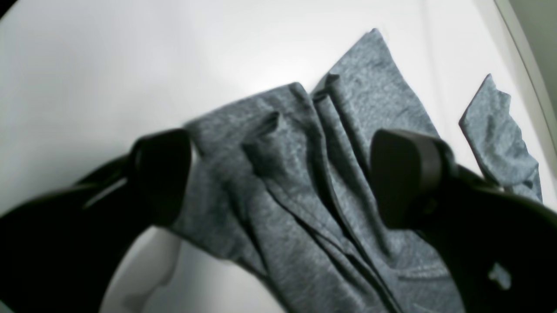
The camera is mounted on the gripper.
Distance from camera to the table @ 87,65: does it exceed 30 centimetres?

no

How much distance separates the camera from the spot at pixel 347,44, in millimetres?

235

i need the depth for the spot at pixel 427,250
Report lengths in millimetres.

266

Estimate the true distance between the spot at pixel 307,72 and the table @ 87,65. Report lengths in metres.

0.159

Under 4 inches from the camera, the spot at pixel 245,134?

no

